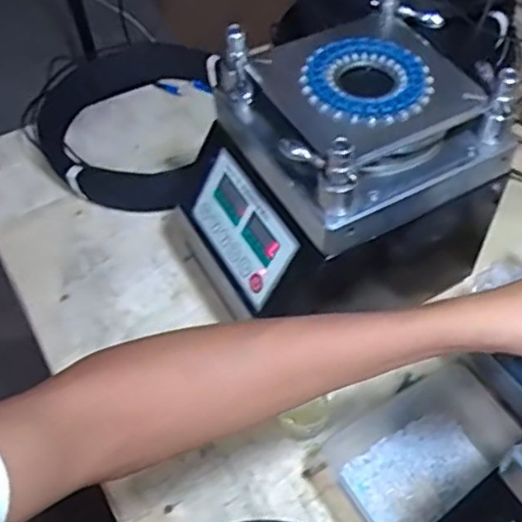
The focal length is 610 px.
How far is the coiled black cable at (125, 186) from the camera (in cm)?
87.4
